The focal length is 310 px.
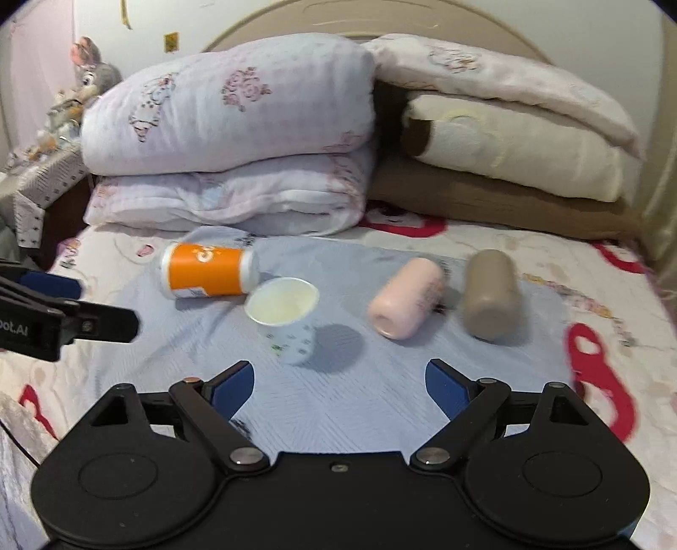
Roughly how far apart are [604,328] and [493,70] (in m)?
0.505

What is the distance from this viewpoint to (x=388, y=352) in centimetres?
36.8

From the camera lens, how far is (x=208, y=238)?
0.551 meters

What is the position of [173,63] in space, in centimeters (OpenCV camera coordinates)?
(-36.9, -51.2, 48.7)

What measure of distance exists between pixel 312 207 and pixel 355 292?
17.8cm

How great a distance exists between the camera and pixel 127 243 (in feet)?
1.894

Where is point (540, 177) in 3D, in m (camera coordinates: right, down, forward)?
(0.395, -0.229, 0.497)

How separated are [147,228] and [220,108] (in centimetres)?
34.9

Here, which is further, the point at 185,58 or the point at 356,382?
the point at 185,58

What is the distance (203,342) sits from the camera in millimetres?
381

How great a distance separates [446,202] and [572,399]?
57.0cm

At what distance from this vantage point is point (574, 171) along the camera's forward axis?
459mm

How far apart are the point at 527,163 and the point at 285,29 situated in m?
0.816

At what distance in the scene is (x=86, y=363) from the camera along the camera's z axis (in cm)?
34.2

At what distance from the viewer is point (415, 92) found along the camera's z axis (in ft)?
1.660

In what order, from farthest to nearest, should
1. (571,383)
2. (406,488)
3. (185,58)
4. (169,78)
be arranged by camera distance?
(185,58)
(169,78)
(571,383)
(406,488)

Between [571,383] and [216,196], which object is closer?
[571,383]

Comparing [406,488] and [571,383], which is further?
[571,383]

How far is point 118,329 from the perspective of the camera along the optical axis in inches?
5.43

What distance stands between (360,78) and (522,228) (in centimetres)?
44.5

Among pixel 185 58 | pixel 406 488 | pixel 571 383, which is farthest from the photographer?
pixel 185 58

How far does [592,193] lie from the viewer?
47.8cm

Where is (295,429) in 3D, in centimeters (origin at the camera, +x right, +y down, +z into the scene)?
(-4.5, 13.9, 30.0)
